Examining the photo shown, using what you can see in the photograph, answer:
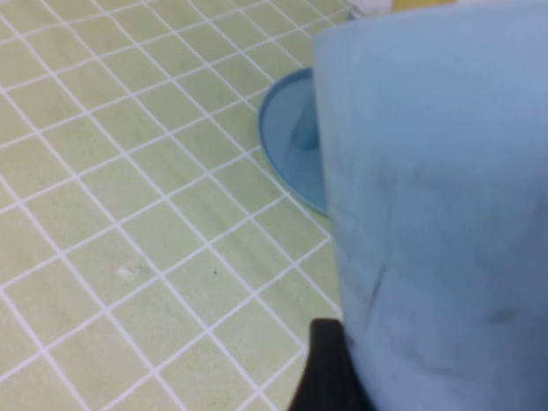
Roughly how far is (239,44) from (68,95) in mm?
172

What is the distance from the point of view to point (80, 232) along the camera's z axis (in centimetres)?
35.4

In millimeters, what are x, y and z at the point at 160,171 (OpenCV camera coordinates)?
(-85, -26, 401)

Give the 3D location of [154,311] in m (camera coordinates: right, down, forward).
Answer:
(-0.075, 0.067, 0.334)

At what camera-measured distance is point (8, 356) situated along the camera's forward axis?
0.979ft

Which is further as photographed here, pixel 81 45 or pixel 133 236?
pixel 81 45

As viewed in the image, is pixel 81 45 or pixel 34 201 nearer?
pixel 34 201

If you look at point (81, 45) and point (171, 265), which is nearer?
point (171, 265)

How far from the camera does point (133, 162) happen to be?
1.311ft

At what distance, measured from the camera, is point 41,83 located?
424 mm

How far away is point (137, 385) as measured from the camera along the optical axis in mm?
306

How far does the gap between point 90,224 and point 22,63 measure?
166mm

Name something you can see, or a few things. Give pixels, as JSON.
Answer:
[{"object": "cup", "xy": [443, 194]}]

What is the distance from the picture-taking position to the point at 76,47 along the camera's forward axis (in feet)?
1.503

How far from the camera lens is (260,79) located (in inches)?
19.35

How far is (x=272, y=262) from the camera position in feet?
1.240

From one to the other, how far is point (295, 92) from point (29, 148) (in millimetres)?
227

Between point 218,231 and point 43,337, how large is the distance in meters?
0.132
